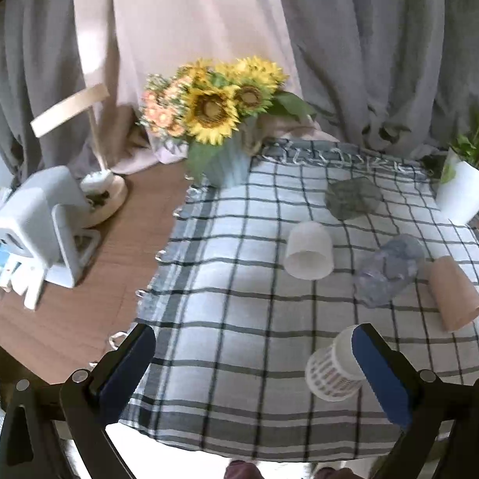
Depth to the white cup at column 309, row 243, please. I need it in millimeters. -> Close to 306 mm.
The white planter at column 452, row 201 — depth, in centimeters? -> About 39.4 cm.
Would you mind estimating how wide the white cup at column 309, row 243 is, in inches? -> Around 2.6 in across.
